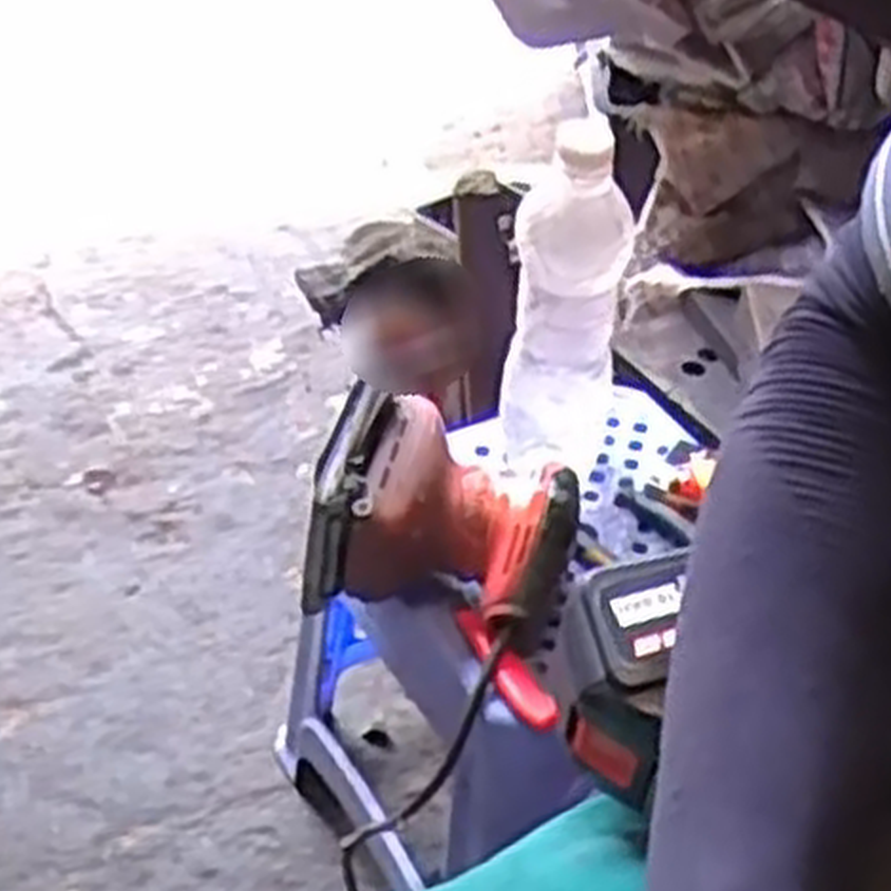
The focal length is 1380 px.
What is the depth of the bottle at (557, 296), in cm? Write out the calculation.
Edge pixels: (591, 112), (541, 467)
Real span ≈ 19.6 cm
Span in pixels = √((591 − 541)² + (467 − 112)²) = 359 px
Depth = focal length × real span / span in pixels = 1380 × 19.6 / 359 = 75.3 cm
